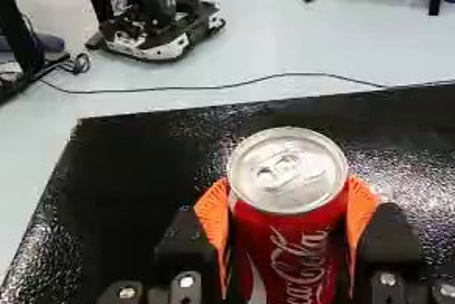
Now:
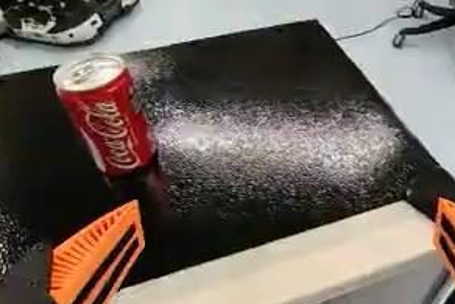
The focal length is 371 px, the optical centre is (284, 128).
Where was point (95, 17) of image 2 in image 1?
[183, 37]
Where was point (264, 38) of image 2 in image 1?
[450, 100]
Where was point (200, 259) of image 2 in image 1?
out of view
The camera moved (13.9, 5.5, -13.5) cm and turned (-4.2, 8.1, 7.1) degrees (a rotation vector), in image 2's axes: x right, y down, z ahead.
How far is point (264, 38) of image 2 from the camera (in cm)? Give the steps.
Same point in image 1: (450, 100)
Lens distortion: small
Corrected for the turn = (450, 100) rotated by (4.2, -8.1, -7.1) degrees = (386, 58)
Shift in x = 386 - 264 = 122 px
Pixels from centre = 386 - 284 = 102 px
Depth = (focal length * move right - pixels from centre * move ahead) / shift = (371 * 13.9 - 102 * (-13.5)) / 122 = (5156.9 - (-1377)) / 122 = 6533.9 / 122 = 53.6 cm
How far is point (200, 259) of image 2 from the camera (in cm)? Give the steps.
Same point in image 1: out of view, so can't triangulate
Estimated depth: about 29.1 cm
